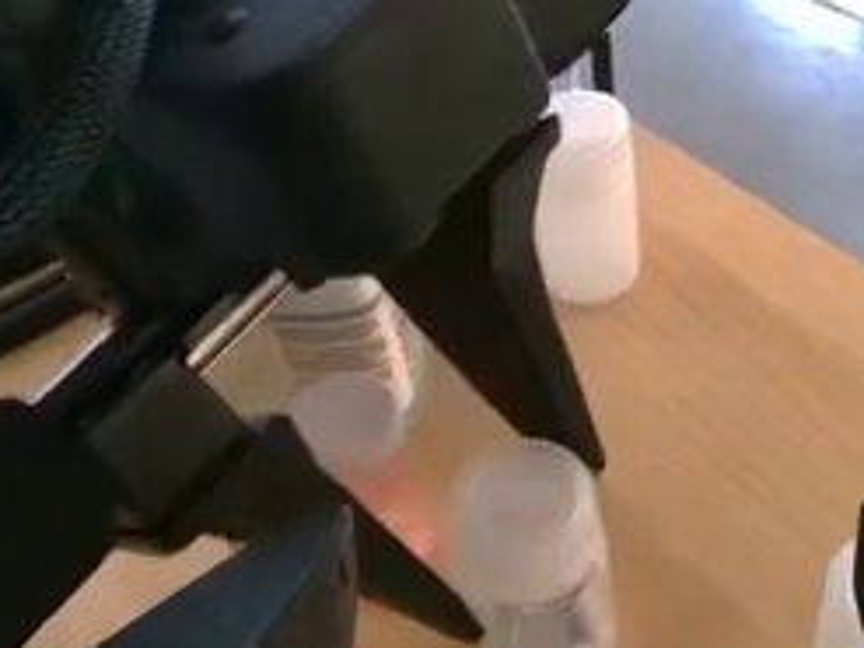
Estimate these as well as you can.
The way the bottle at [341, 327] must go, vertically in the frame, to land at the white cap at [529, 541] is down.
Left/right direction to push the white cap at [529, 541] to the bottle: left.
